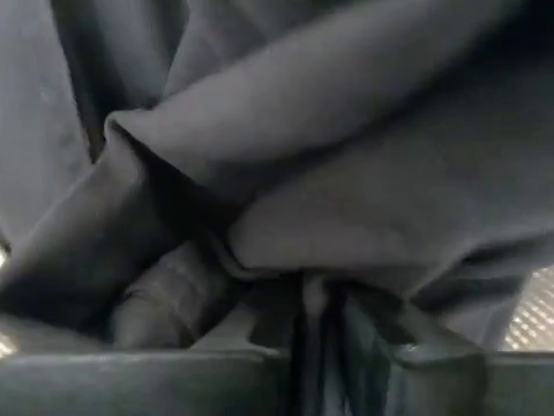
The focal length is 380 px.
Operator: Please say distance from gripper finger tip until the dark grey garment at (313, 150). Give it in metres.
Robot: 0.042
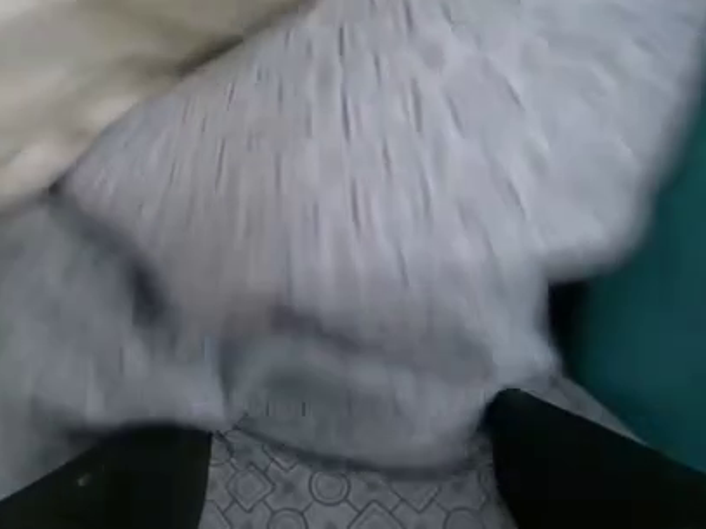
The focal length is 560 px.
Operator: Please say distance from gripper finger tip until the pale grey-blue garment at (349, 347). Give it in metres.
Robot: 0.023
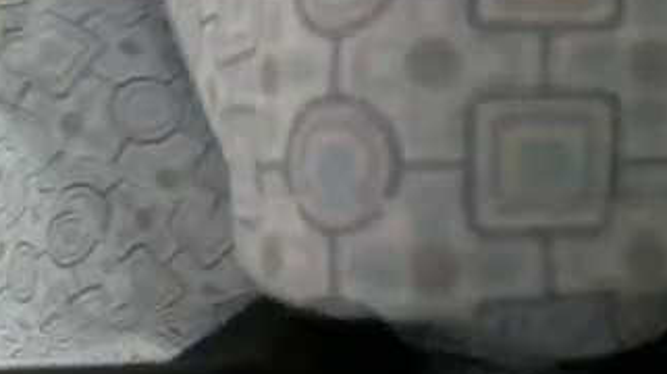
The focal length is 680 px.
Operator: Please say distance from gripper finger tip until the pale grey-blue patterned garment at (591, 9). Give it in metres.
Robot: 0.056
